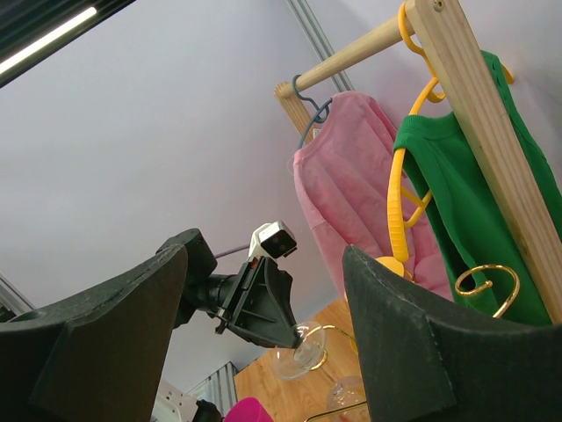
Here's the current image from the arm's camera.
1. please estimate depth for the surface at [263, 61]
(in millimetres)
899 mm.
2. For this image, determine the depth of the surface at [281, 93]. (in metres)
0.812 m.
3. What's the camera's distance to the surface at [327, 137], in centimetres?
72.8 cm.
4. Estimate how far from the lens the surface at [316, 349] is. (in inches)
14.5 in.
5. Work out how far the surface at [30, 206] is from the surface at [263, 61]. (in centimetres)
69.5 cm.
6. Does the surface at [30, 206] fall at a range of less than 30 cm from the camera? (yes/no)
No.
